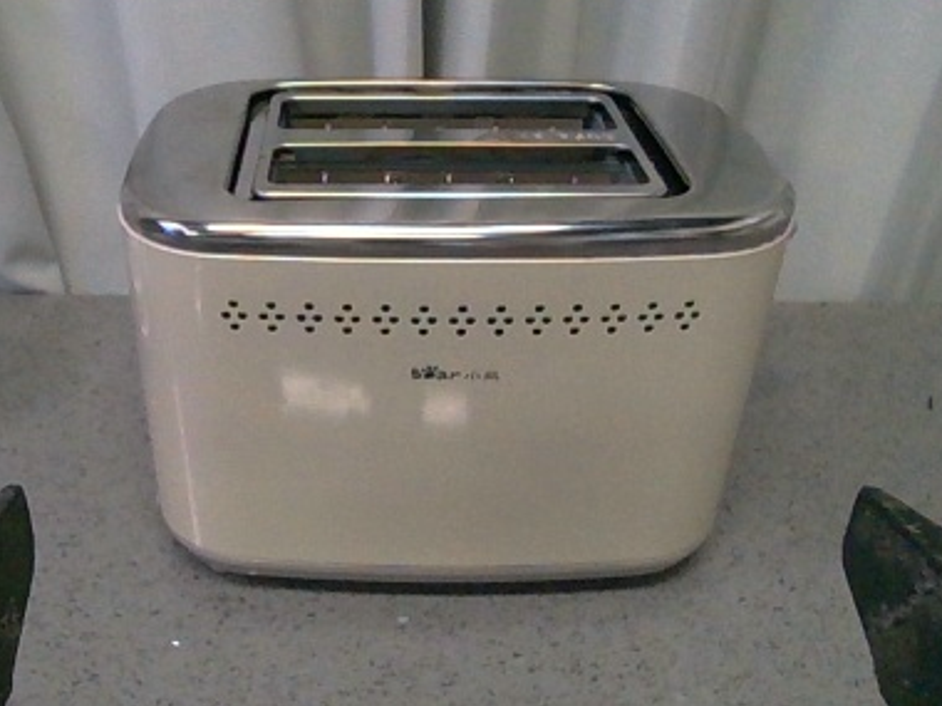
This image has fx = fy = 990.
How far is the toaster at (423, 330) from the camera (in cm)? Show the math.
Real size ≈ 23.2 cm
Edge pixels: (140, 330), (762, 330)
Apparent size = 762 - 140 = 622 px
Distance from the camera = focal length × real size / apparent size = 990 × 23.2 / 622 = 36.9 cm
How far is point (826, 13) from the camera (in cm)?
57.6
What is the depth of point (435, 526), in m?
0.403
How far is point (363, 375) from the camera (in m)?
0.364
